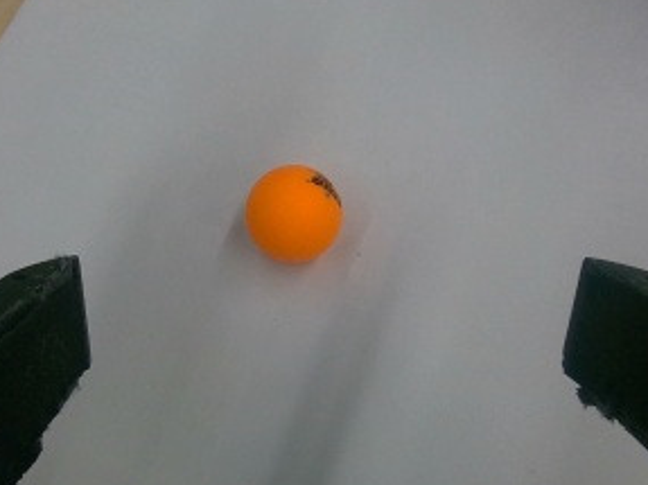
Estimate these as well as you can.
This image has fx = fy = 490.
<question>Is the ball at pixel (292, 213) more than 10cm from where the picture was taken? Write 1 for yes and 0 for no.</question>
<answer>1</answer>
<question>Can you tell how much farther the camera is from the spot at pixel (445, 21) than from the spot at pixel (468, 305)? Roughly is fine.</question>
<answer>It's 5cm deeper.</answer>
<question>Give the depth of the spot at pixel (574, 71) relative to the camera. Roughly is fine.</question>
<answer>I'd estimate 24cm.</answer>
<question>Tell me the distance between the spot at pixel (475, 89) and the spot at pixel (488, 310). Roughly is fine.</question>
<answer>About 11cm, straight-line.</answer>
<question>delta depth the spot at pixel (308, 107) vs the spot at pixel (292, 348)? Roughly is fine.</question>
<answer>About 4cm further away.</answer>
